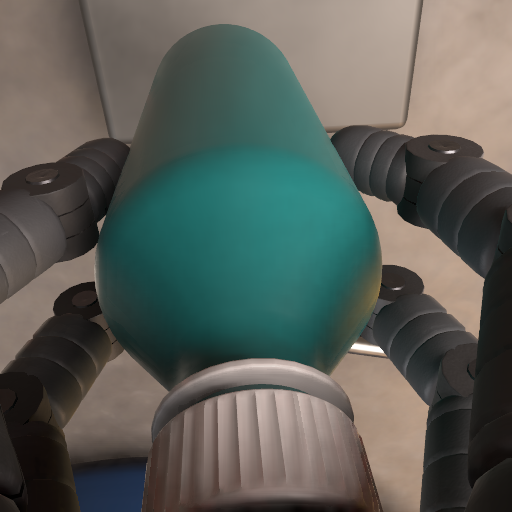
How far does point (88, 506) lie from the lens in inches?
21.96

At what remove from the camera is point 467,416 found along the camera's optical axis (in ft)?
0.298

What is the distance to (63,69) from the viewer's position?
0.366 metres

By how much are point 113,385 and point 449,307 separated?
38.6cm

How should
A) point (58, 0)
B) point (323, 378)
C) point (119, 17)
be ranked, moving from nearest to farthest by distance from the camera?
1. point (323, 378)
2. point (119, 17)
3. point (58, 0)

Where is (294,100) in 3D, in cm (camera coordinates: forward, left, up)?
(12.2, -1.0, 3.9)

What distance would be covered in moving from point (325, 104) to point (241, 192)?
0.930ft

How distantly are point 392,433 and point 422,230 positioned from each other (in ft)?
1.027

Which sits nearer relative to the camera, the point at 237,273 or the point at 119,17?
the point at 237,273

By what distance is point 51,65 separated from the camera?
364mm

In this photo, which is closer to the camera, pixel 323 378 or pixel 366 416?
pixel 323 378

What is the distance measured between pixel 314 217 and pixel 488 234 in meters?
0.030

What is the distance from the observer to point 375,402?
0.599m

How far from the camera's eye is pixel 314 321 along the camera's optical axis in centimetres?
7.8

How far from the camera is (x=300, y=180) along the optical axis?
3.29 inches

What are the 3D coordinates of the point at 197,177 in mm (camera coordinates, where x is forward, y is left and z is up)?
(82, 10, 13)

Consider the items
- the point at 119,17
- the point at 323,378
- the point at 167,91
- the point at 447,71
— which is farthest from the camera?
the point at 447,71

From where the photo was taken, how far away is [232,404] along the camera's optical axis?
59 mm

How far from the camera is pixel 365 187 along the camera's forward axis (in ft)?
0.379

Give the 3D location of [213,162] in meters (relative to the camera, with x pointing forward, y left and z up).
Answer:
(0.083, 0.007, 0.016)

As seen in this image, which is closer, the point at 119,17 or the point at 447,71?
the point at 119,17

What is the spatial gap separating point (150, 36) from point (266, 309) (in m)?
0.290

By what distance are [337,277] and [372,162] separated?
0.133ft
